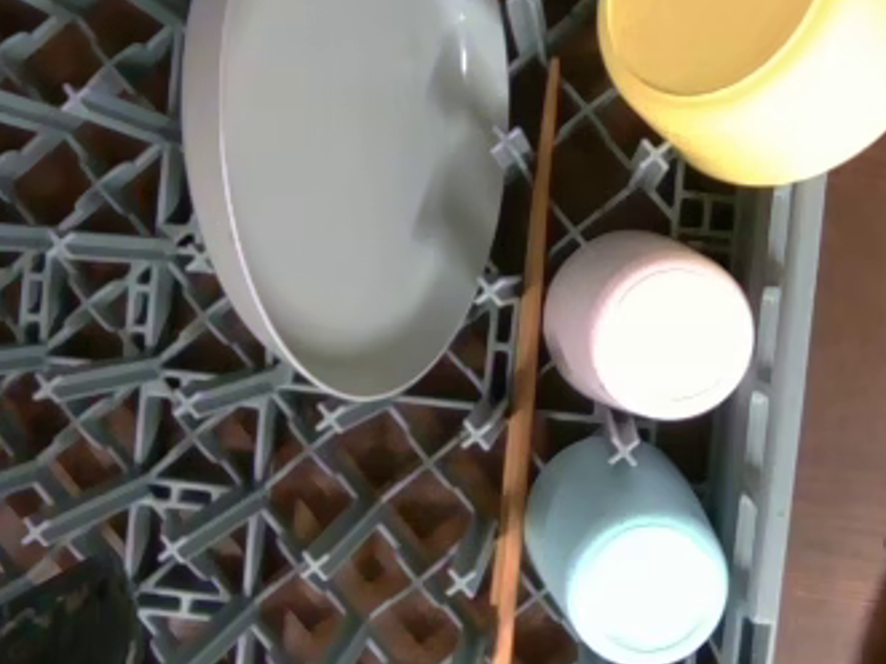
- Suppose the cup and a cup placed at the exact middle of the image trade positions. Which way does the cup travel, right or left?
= right
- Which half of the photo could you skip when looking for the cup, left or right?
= left
